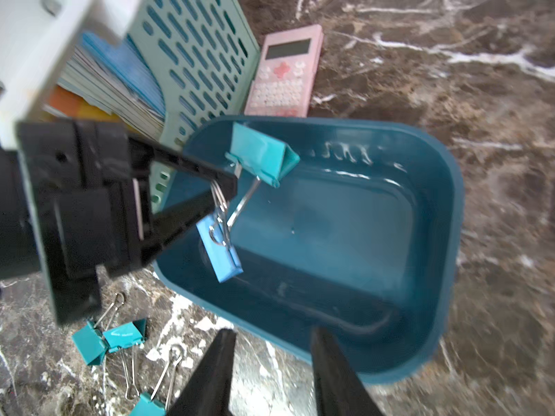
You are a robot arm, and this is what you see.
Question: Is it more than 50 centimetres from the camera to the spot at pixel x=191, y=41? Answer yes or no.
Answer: no

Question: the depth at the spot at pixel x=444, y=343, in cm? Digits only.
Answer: 18.4

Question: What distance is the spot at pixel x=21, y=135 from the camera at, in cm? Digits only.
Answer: 6.9

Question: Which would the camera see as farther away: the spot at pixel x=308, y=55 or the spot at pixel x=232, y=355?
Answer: spot at pixel x=308, y=55

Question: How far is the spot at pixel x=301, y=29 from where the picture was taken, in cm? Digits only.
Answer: 29.9

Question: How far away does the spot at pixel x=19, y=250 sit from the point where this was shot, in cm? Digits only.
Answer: 8.3

